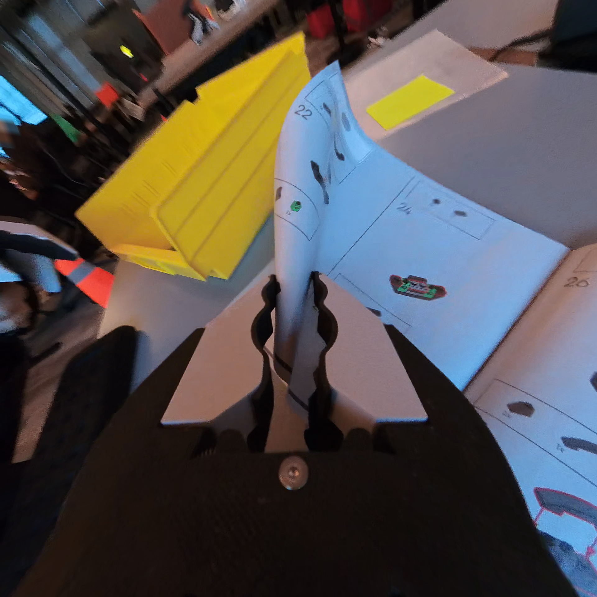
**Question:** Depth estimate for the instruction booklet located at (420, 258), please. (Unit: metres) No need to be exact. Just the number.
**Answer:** 0.17

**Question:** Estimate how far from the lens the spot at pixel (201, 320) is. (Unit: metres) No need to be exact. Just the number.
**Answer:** 0.26

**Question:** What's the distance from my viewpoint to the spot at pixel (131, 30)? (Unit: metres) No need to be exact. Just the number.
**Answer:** 3.92

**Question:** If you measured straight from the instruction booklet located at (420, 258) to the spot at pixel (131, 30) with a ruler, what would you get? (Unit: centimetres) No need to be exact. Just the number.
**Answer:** 622

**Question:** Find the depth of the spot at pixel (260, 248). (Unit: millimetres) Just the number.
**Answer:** 285

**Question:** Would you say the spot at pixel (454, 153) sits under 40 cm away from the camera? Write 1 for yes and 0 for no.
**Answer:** 1

